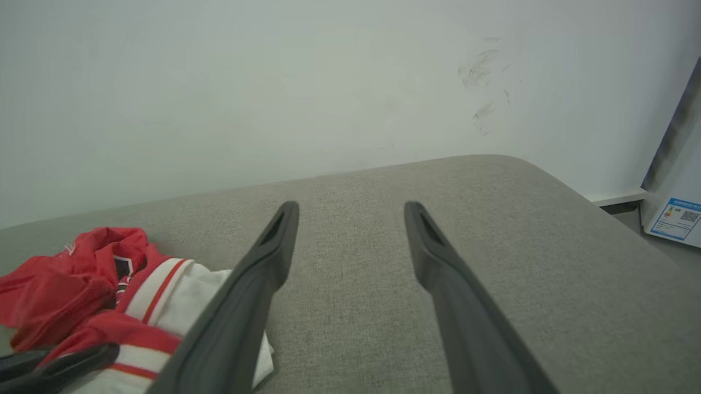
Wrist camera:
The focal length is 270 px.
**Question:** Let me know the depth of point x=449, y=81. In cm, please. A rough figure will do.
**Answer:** ~56 centimeters.

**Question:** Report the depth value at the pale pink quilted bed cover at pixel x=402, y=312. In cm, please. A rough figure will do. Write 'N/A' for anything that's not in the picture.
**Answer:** N/A

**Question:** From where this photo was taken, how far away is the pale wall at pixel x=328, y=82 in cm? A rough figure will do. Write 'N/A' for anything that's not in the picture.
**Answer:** ~54 centimeters.

